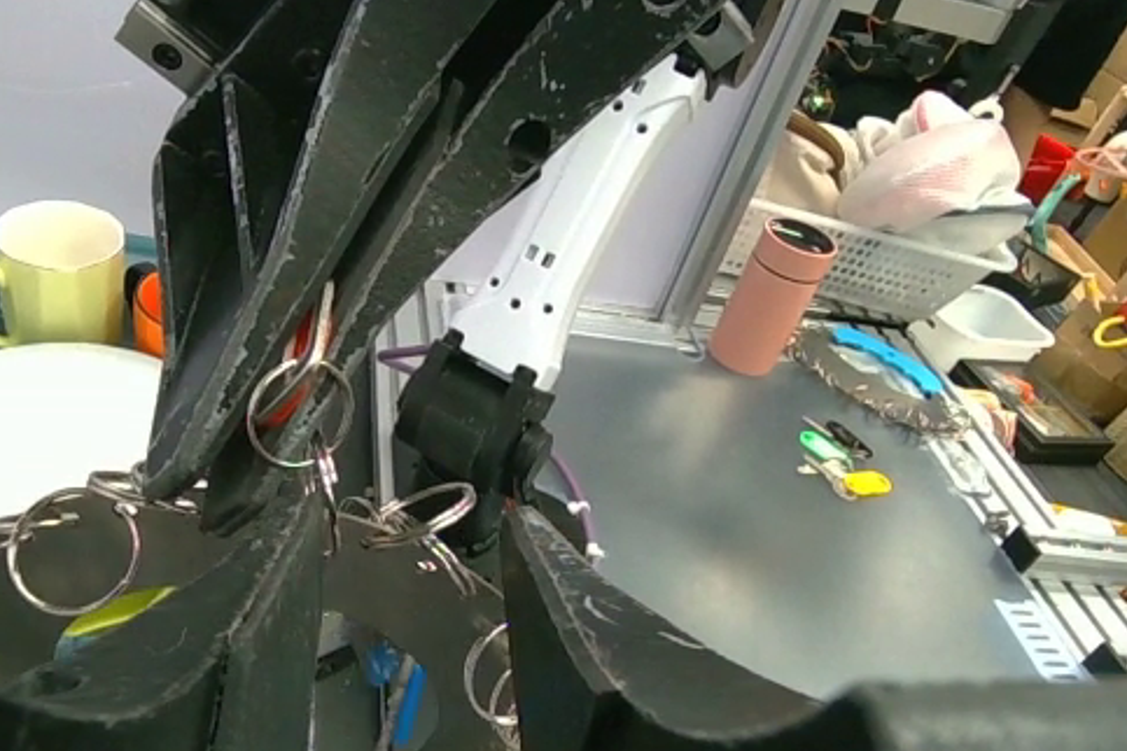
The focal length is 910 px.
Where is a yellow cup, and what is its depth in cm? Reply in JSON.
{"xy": [57, 269], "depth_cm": 56.9}
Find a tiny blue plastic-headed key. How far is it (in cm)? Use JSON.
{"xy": [843, 334], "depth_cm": 93.7}
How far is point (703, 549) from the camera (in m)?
0.661
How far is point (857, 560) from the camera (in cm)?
68.2
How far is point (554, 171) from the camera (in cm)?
50.6
